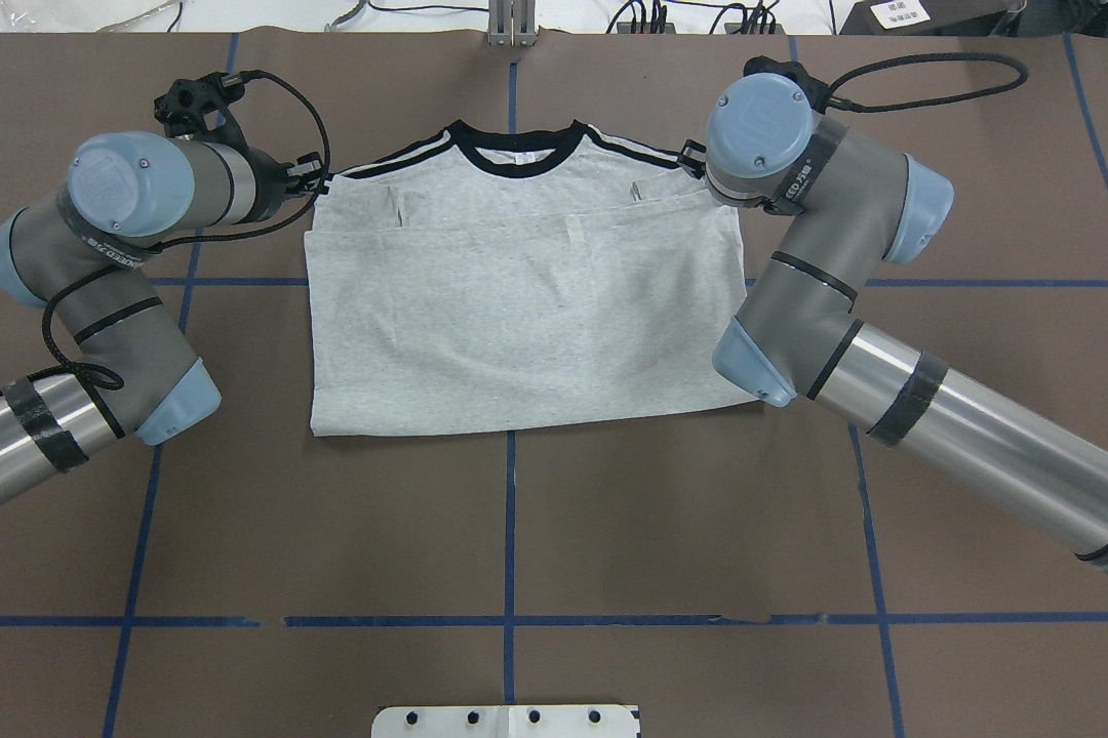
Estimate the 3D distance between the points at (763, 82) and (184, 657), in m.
0.765
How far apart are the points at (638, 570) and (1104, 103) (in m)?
0.950
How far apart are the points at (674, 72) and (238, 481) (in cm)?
79.4
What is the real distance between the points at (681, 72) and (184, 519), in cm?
86.8
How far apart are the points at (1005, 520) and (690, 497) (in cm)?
35.1
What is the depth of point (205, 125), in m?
0.664
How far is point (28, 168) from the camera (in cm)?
94.5
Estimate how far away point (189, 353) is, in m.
0.623
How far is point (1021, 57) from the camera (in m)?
1.028
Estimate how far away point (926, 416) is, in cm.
53.1
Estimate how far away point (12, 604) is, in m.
0.758
